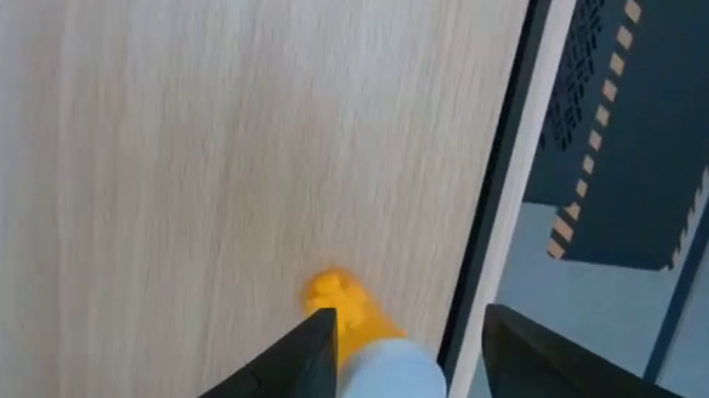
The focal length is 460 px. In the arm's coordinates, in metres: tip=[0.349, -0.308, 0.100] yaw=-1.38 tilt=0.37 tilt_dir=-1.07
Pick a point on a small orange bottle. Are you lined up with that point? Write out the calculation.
Small orange bottle: pixel (368, 362)
Spot straight below the gripper: (348, 270)
Error right in the image: about -0.012 m (measured in the arm's xy plane; from this camera angle, the point appears right of the landing spot)
Error up in the image: about -0.006 m
Image right, in the arm's axes = (cos(yaw), sin(yaw)) = (cos(-1.38), sin(-1.38)) = (0.190, -0.982)
Image up, in the arm's axes = (-sin(yaw), cos(yaw)) = (0.982, 0.190)
Move = error right * image right + error up * image up = -0.012 * (0.190, -0.982) + (-0.006) * (0.982, 0.190) = (-0.008, 0.011) m
Target = tip + move = (0.349, -0.308) + (-0.008, 0.011) = (0.341, -0.297) m
Length of the move = sqrt((-0.008)^2 + 0.011^2) = 0.014 m
Lined up (within 0.02 m)? 0.014 < 0.02, so yes
